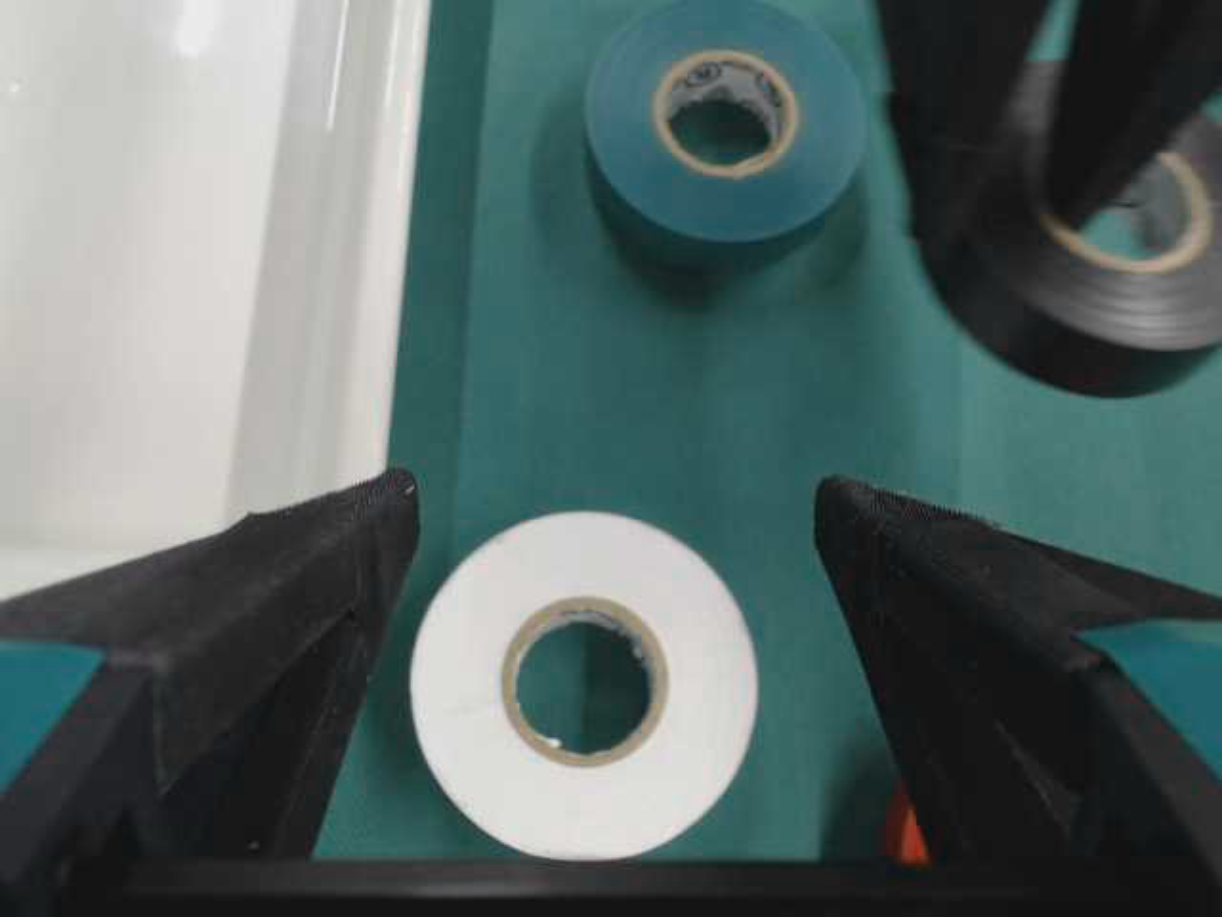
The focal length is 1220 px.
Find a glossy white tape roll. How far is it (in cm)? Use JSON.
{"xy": [592, 568], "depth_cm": 27.2}
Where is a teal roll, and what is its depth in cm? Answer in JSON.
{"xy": [694, 211], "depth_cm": 30.2}
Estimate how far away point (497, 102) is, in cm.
32.7
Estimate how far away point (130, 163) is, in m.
0.312
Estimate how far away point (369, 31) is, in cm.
29.8
